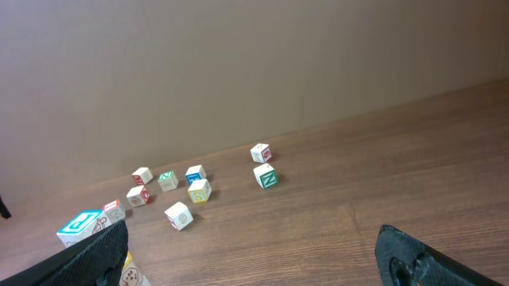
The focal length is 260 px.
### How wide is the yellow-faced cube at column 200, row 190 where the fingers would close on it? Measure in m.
It's about 0.040 m across.

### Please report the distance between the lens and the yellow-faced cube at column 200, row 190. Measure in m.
The camera is 0.464 m from the yellow-faced cube at column 200, row 190.

